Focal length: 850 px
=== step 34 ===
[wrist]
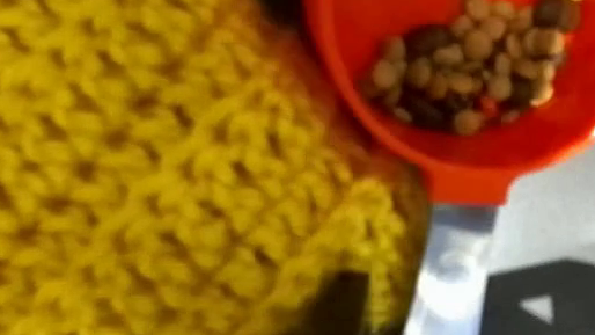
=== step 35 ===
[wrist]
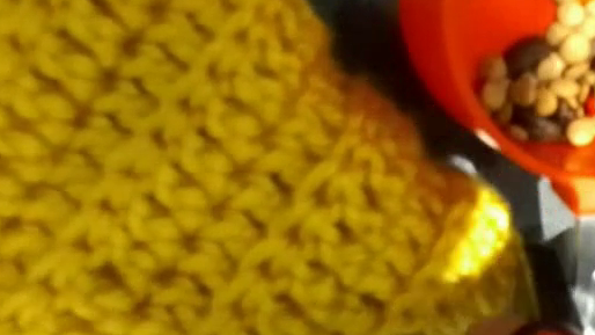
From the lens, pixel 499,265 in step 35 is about fifteen centimetres away.
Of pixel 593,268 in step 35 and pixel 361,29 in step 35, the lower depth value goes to pixel 593,268 in step 35.
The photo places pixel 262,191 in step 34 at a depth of fourteen centimetres.
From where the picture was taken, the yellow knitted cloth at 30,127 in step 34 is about fourteen centimetres away.
